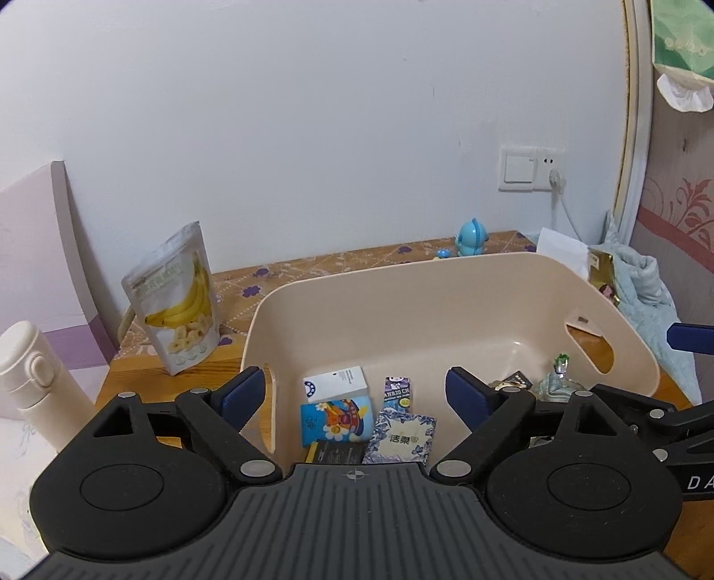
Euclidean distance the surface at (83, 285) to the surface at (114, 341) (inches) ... 6.1
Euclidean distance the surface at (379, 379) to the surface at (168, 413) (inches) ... 10.6
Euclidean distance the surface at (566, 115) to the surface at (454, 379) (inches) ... 26.1
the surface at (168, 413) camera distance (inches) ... 3.3
